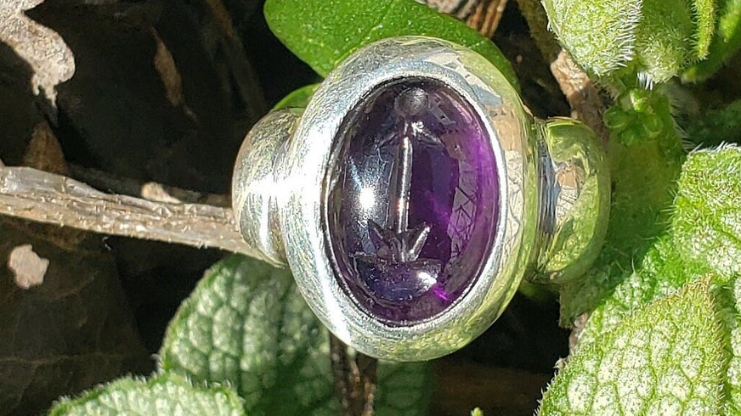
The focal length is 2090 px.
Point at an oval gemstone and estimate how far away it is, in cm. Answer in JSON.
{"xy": [411, 199], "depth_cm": 11.7}
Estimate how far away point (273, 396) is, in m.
0.148
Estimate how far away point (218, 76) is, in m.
0.161
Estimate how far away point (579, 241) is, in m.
0.124
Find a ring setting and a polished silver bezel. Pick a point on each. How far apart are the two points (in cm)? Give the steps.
Ring setting: pixel (417, 199), depth ≈ 11.7 cm
Polished silver bezel: pixel (316, 180), depth ≈ 11.7 cm
Offset across the image ≈ 0.6 cm
Depth offset = 11.7 - 11.7 = 0.0 cm
Total distance = sqrt(offset across the image^2 + depth offset^2) = sqrt(0.6^2 + 0.0^2) = 0.6 cm
